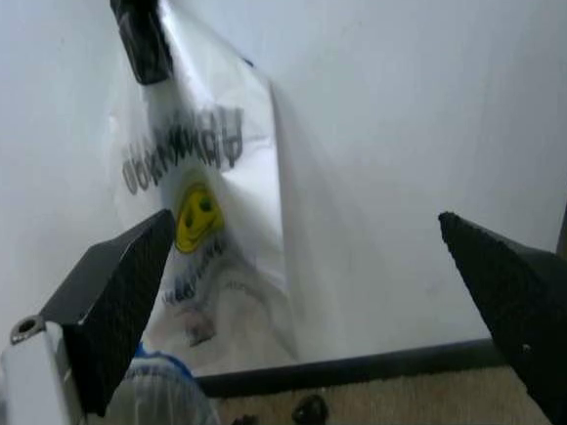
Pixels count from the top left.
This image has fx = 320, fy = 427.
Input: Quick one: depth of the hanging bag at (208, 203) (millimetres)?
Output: 465 millimeters
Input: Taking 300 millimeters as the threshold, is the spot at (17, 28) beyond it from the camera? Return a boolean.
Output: true
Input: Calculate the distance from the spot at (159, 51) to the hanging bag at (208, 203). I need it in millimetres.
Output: 168 millimeters
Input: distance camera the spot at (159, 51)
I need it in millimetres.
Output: 366 millimeters
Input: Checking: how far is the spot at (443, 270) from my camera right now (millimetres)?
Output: 510 millimeters
